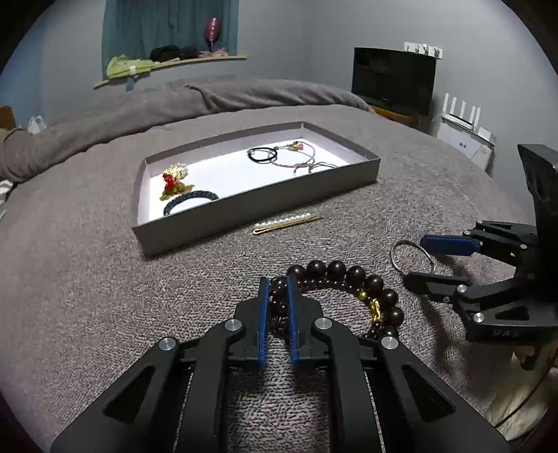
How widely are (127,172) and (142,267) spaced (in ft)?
0.862

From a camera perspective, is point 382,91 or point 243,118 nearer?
point 243,118

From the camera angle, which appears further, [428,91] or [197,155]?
[428,91]

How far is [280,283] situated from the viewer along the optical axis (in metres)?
0.140

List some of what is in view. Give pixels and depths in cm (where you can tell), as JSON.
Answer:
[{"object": "grey bed cover", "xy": [87, 279]}, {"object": "dark braided band", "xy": [190, 200]}, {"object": "thin pink bracelet", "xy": [296, 159]}, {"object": "tray", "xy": [251, 206], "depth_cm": 19.3}]

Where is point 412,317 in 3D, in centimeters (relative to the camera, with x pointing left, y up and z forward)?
(-9.3, -6.1, 12.0)

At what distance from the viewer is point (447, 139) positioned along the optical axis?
0.910 metres

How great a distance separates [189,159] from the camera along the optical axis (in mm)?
309

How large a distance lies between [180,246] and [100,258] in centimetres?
9.5

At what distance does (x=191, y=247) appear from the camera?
0.178 m

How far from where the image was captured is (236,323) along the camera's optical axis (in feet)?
0.259

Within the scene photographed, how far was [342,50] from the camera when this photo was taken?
4.867ft

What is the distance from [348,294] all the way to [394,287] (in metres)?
0.038

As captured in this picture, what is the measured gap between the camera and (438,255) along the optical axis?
0.163m

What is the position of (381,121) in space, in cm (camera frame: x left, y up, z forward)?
(-36.3, 38.5, 62.6)

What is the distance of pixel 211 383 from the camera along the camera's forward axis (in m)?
0.049

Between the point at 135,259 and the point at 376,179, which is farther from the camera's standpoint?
the point at 376,179

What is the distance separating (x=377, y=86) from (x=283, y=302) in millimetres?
1739
